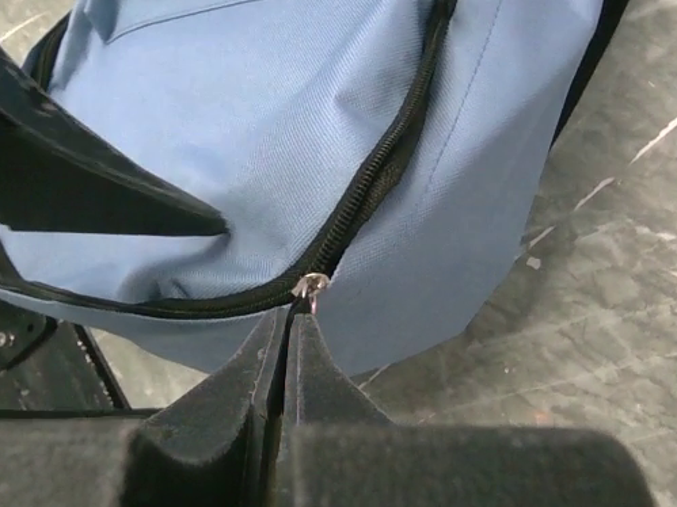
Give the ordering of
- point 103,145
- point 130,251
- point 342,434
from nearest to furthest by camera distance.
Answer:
point 342,434 < point 103,145 < point 130,251

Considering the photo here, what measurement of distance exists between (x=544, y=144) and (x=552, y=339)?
0.121 m

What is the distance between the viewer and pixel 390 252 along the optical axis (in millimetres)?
199

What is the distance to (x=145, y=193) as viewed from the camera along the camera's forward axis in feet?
0.604

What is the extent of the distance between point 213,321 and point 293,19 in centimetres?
15.2

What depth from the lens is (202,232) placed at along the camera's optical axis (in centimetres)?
21.1

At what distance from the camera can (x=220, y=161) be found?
9.15 inches

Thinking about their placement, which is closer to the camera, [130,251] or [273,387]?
[273,387]

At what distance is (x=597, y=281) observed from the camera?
31.6 centimetres

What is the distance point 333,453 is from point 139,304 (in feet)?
0.656

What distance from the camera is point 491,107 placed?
0.209 m

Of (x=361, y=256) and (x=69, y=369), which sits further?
(x=69, y=369)

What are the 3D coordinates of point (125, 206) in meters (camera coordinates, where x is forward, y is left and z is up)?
(0.189, 0.070, 0.015)

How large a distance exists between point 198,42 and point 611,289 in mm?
248

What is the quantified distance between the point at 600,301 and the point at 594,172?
7.2 centimetres

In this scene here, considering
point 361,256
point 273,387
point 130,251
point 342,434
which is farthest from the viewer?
point 130,251

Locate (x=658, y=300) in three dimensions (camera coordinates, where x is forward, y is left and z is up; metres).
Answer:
(0.305, -0.162, -0.024)

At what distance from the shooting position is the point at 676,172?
0.317 meters

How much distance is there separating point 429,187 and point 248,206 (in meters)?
0.064

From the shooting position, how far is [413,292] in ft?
0.745

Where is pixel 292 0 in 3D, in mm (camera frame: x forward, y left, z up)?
(277, 22, 120)

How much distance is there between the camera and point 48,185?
0.569 feet

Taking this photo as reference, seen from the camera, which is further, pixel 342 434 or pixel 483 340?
pixel 483 340
